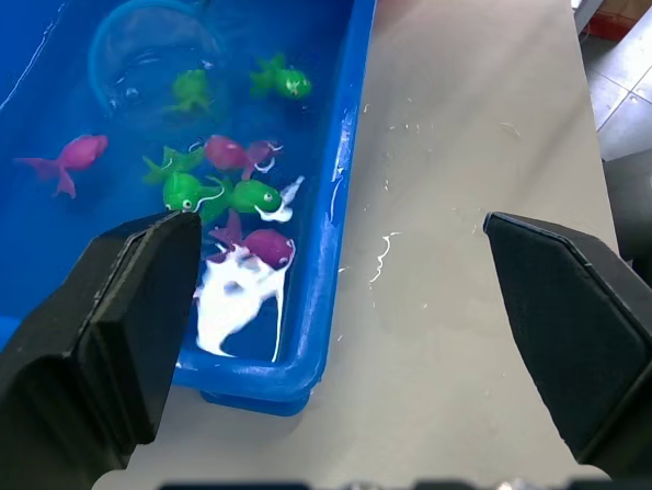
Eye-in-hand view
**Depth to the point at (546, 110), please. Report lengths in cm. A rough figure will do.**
roughly 30 cm

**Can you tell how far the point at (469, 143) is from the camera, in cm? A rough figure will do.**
roughly 28 cm

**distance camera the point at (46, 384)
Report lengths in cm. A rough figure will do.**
roughly 5 cm

